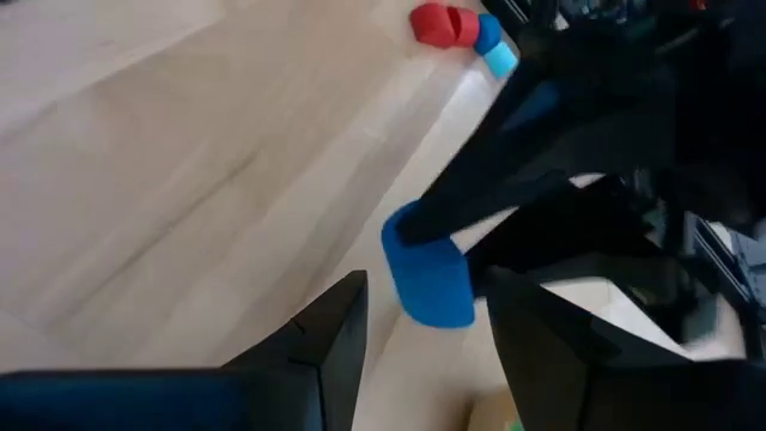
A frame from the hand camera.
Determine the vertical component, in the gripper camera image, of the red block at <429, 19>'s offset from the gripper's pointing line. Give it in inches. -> 3.8 up
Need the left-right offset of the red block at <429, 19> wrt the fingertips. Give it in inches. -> 1.0 right
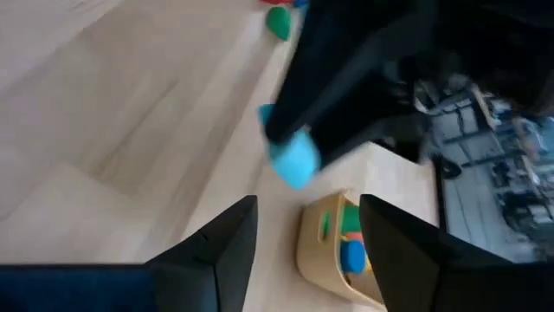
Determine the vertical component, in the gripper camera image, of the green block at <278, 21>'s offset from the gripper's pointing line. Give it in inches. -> 3.7 up
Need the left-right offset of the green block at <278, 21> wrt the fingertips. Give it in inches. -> 0.5 left
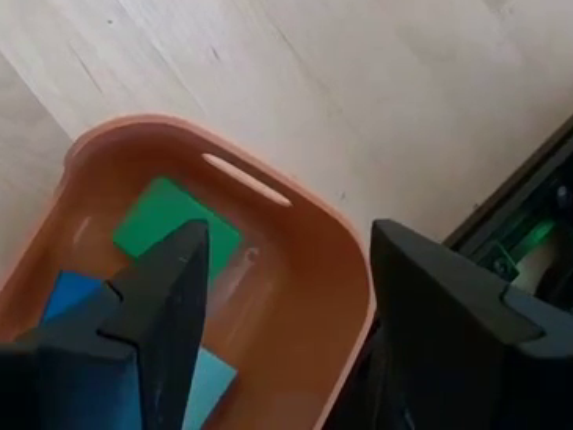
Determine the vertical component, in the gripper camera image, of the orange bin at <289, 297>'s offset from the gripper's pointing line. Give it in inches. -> 2.7 down
